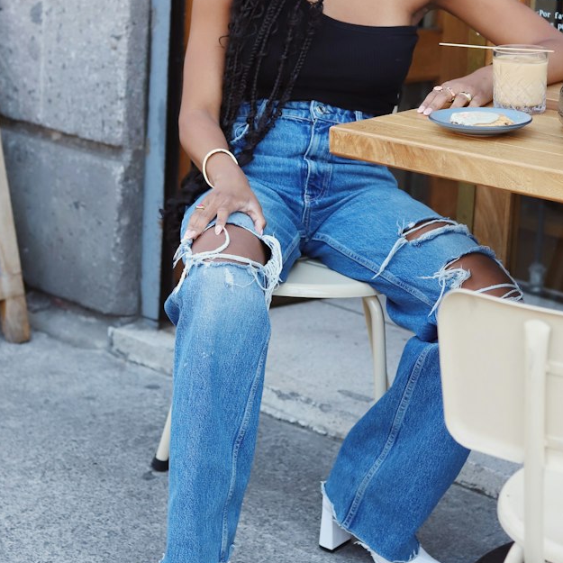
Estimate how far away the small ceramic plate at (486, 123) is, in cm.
247.0
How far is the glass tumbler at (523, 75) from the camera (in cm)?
262.3
